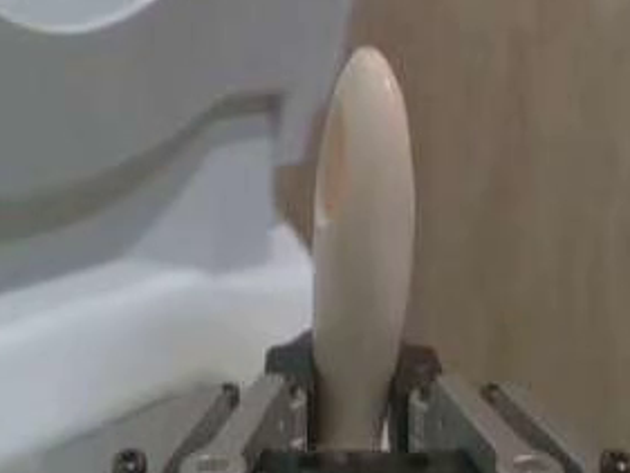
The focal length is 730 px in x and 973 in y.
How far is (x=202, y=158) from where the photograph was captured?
43.9 cm

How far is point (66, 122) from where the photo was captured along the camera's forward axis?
13.79 inches

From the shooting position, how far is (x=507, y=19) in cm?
71.3

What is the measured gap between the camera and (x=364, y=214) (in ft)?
0.555

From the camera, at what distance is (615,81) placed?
65.9 centimetres

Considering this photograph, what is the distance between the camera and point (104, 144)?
0.373 m

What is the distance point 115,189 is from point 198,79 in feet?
0.211

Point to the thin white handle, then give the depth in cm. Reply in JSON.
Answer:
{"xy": [357, 245], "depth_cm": 17.1}

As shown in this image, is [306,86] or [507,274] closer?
[306,86]

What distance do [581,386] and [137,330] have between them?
48.5cm

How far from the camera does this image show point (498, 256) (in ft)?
2.479

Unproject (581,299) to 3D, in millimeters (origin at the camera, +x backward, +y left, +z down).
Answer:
(-710, -260, 44)

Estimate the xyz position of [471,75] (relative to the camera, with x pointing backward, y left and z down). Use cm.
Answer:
(-74.6, -16.3, -12.7)

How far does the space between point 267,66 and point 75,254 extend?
5.43 inches

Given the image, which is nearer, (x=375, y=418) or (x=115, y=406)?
(x=375, y=418)

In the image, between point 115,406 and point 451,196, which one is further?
point 451,196

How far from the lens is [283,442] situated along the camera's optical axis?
0.515 feet

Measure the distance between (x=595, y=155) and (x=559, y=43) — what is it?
0.285 ft
